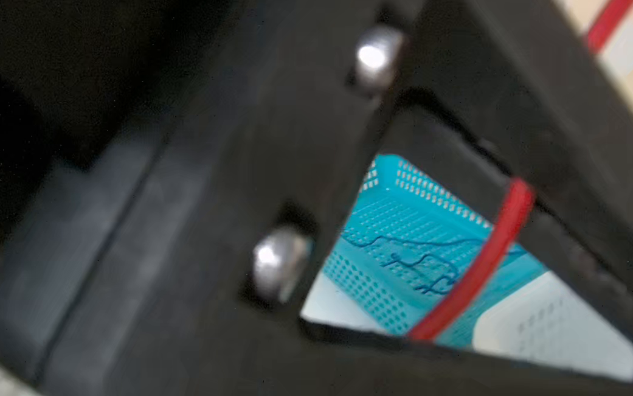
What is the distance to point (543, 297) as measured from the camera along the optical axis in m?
0.296

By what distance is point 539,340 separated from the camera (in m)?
0.300

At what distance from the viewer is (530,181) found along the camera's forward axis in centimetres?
5.6

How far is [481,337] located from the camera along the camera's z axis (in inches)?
10.60

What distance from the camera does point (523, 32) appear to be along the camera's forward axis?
48 mm

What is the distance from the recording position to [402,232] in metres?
0.561

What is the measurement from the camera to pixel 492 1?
47mm

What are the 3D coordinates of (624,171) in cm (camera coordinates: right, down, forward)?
(3.4, -0.2, 5.0)

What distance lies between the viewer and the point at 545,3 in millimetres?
49

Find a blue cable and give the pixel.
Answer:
(399,242)
